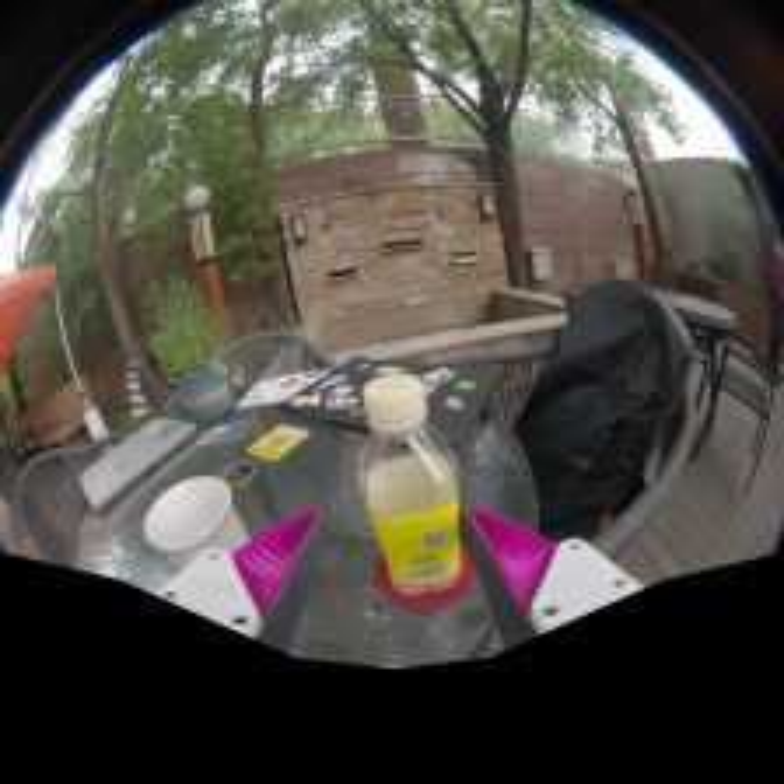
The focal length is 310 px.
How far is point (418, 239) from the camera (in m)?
3.19
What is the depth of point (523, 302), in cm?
277.4
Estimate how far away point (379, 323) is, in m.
3.43
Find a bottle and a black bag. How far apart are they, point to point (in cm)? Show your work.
Bottle: pixel (407, 470), depth ~ 12.5 cm
Black bag: pixel (610, 386), depth ~ 33.4 cm
Gap in the image plane ~ 28.8 cm
Depth gap = 33.4 - 12.5 = 20.9 cm
Distance = sqrt(gap in the image plane**2 + depth gap**2) = sqrt(28.8**2 + 20.9**2) = 35.6 cm
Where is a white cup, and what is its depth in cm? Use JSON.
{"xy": [197, 516], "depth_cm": 22.8}
